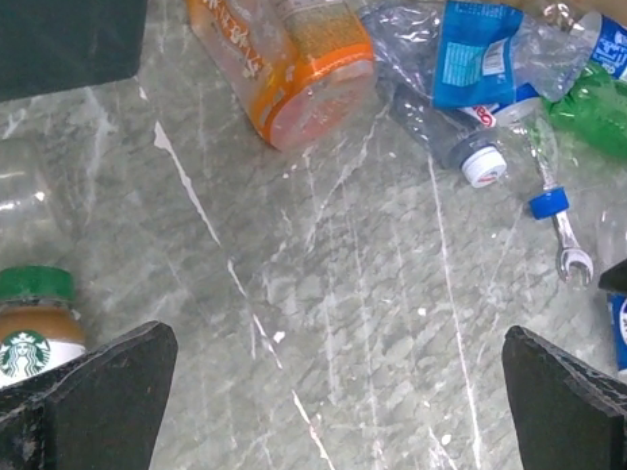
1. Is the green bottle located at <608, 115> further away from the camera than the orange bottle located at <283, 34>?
Yes.
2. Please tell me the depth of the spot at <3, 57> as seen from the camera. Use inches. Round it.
Estimated at 14 in.
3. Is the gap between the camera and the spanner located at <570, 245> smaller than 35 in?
Yes.
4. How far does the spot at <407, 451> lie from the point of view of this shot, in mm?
Roughly 397 mm from the viewpoint.
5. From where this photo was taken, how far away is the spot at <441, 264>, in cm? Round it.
I'd estimate 46 cm.
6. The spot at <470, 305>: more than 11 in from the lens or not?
Yes.
